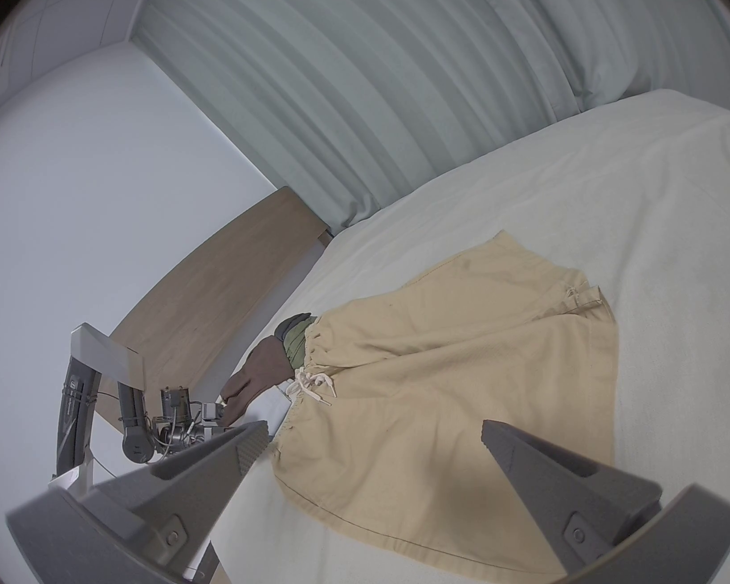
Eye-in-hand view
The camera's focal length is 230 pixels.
Distance, the surface at (x=459, y=360) to the surface at (x=199, y=218)? 133.8 centimeters
Distance, the surface at (x=258, y=404) to the surface at (x=239, y=210)? 114.7 centimeters
Distance, the surface at (x=469, y=339) to the surface at (x=558, y=270)? 14.5 centimeters
Which one is deeper in the image, the surface at (x=459, y=360) or the surface at (x=239, y=210)? the surface at (x=239, y=210)
Check which of the surface at (x=199, y=218) and the surface at (x=491, y=356) is farther from the camera. the surface at (x=199, y=218)
